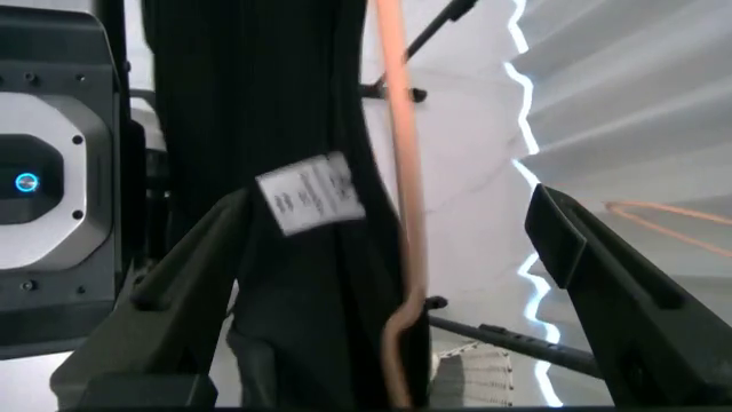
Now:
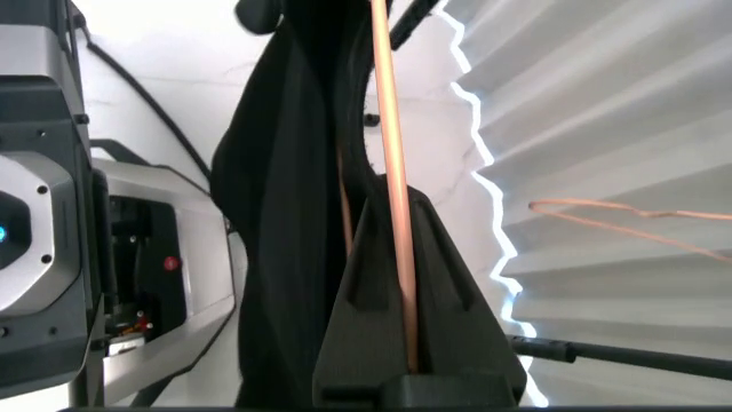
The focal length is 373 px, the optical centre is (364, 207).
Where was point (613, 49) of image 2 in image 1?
[702, 39]
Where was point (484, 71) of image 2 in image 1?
[541, 53]
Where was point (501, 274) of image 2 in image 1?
[529, 270]
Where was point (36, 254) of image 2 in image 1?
[67, 208]
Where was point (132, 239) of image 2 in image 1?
[166, 194]
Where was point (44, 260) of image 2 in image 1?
[75, 216]
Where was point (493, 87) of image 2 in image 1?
[549, 71]
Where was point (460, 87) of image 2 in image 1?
[513, 68]
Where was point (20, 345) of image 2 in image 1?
[47, 300]
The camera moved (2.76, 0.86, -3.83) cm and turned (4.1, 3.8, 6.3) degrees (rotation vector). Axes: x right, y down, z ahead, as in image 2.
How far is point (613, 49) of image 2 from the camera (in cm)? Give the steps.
In image 1: (702, 39)
Lens distortion: small
Corrected for the turn = (702, 39) rotated by (-4.1, -3.8, -6.3) degrees = (633, 46)
Parallax in x = 633 - 613 = 20 px
Pixels from centre = 633 - 364 = 269 px
Depth = (focal length · move right - pixels from centre · move ahead) / parallax = (373 · 2.76 - 269 · (-3.83)) / 20 = (1029.48 - (-1030.27)) / 20 = 2059.75 / 20 = 103.0 cm
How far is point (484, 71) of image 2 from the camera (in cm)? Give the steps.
In image 1: (541, 53)
Lens distortion: small
Corrected for the turn = (541, 53) rotated by (-4.1, -3.8, -6.3) degrees = (492, 71)
Parallax in x = 492 - 484 = 8 px, too small to triangulate
Depth ≈ 146.4 cm
